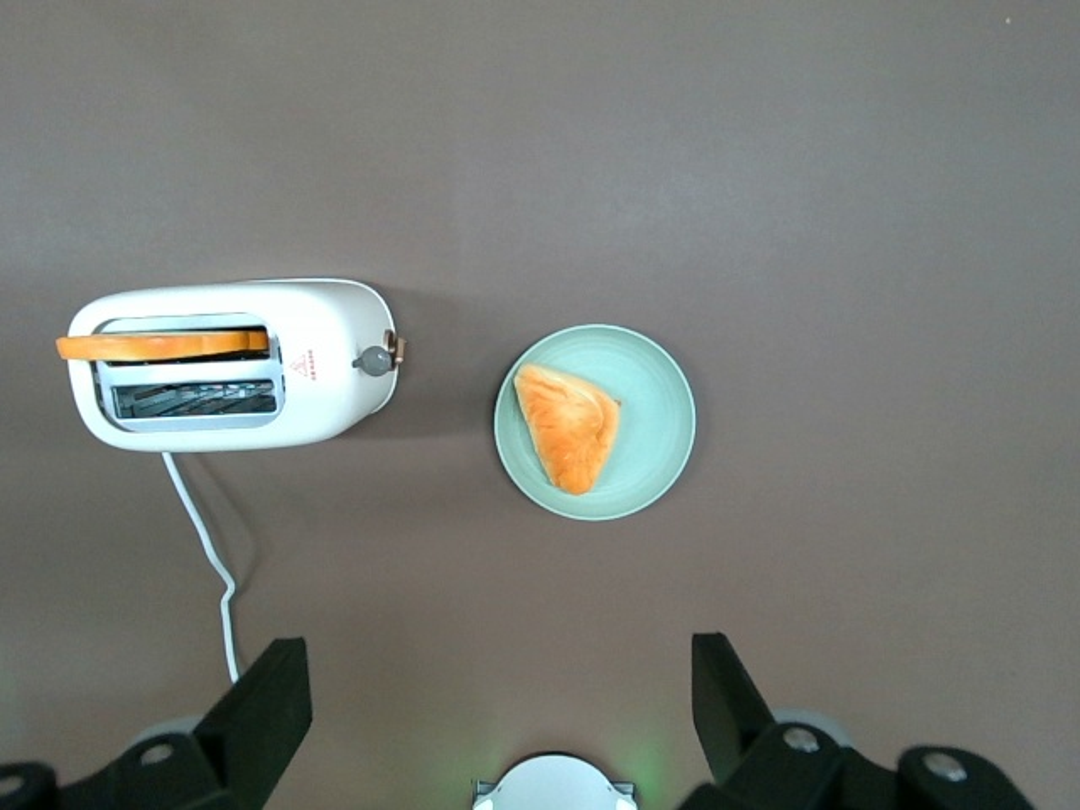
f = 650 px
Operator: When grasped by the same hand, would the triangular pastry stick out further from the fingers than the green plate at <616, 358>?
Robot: No.
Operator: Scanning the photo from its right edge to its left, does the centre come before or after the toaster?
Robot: Before.
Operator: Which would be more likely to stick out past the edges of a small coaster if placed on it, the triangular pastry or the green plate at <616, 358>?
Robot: The green plate.
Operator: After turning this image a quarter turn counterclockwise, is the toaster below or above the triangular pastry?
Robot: Below.
